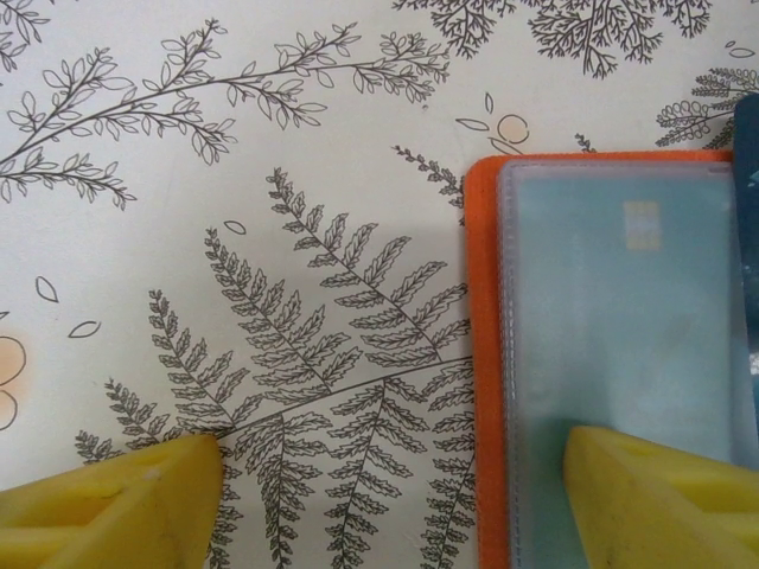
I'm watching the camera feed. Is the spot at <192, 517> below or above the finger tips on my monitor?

below

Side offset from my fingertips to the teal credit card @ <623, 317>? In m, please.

0.048 metres right

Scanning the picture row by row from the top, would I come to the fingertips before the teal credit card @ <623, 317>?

no

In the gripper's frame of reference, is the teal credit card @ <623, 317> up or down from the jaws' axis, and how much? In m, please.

0.024 metres up

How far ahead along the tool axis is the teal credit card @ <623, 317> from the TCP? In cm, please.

1.4 centimetres

